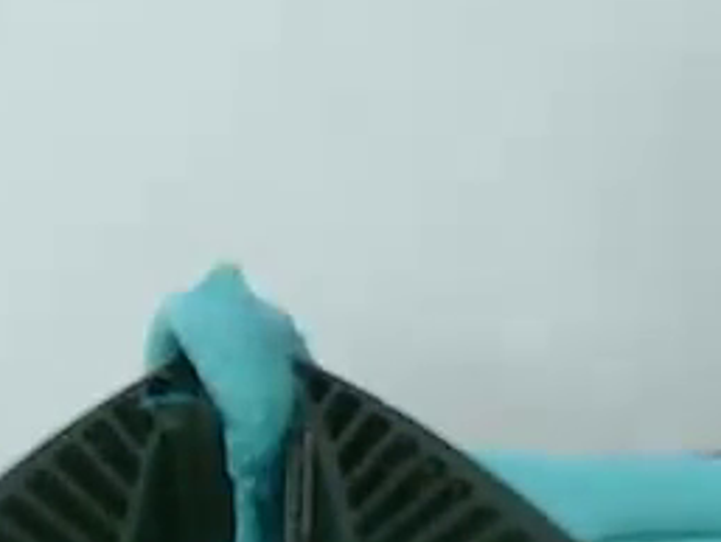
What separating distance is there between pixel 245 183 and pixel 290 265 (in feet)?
0.158

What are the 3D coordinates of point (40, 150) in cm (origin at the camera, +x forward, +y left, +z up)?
(55.8, 14.3, 5.4)

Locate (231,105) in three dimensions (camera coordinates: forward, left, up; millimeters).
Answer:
(569, 59, 75)

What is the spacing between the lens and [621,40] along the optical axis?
59.6 centimetres

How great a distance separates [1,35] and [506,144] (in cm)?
23.9

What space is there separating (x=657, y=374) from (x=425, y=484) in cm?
58.6

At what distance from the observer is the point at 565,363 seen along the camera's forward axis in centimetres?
66.6

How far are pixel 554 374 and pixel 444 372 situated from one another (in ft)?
0.195

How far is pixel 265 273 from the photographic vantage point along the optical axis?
0.608 metres

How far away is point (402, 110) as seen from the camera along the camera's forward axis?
0.588m

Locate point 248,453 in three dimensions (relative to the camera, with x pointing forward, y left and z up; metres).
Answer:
(0.125, 0.011, -0.018)

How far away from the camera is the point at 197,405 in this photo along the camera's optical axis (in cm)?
12.3

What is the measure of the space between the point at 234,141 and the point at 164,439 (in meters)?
0.466

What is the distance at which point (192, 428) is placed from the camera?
0.120 metres

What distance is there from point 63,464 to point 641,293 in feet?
1.874

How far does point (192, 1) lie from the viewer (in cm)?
54.6

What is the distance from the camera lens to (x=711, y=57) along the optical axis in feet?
1.999

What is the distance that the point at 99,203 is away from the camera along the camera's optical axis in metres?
0.575
